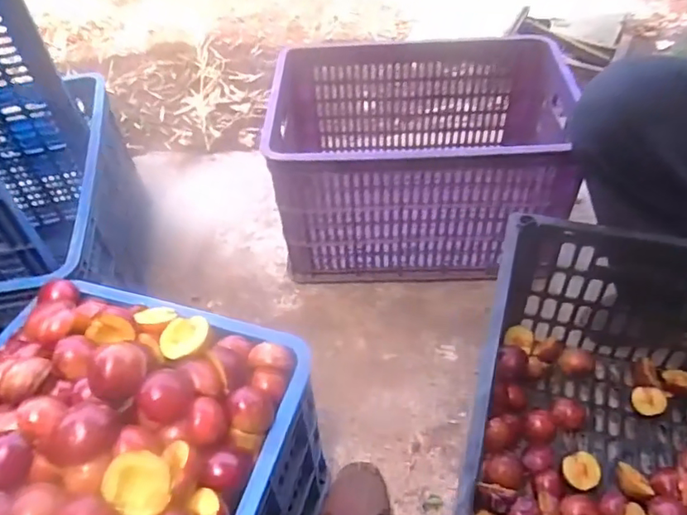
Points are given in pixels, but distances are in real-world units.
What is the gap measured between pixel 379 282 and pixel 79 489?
0.698m

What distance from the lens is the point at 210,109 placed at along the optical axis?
5.166ft

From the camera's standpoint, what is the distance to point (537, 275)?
80.3cm

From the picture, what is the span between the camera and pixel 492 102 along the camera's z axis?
1120 mm

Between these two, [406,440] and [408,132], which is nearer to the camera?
[406,440]

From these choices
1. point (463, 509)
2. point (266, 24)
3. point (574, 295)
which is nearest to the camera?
point (463, 509)

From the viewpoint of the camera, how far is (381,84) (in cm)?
113.2

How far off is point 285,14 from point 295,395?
1757mm

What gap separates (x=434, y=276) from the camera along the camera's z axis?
1.060 metres

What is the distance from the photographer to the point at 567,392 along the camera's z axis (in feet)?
2.865

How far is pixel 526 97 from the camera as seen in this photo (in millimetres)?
1072

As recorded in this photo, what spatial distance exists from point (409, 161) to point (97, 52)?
150.8 centimetres

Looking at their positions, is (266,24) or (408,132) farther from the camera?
(266,24)

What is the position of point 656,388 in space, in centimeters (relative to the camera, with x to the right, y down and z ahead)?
(46.5, 19.5, 80.9)

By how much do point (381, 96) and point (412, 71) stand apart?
0.271 ft

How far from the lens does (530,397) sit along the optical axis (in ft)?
2.762

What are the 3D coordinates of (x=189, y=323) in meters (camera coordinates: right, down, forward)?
(-0.161, 0.069, 0.569)

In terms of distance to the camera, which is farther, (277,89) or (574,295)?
(277,89)

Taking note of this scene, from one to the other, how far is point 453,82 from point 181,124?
80.1cm

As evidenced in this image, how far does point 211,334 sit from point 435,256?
1.692 feet

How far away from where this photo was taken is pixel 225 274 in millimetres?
1094

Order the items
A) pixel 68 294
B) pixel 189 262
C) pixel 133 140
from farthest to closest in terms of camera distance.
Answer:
pixel 133 140, pixel 189 262, pixel 68 294

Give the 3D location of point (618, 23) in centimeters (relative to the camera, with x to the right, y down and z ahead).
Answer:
(86.9, -73.8, 172.1)
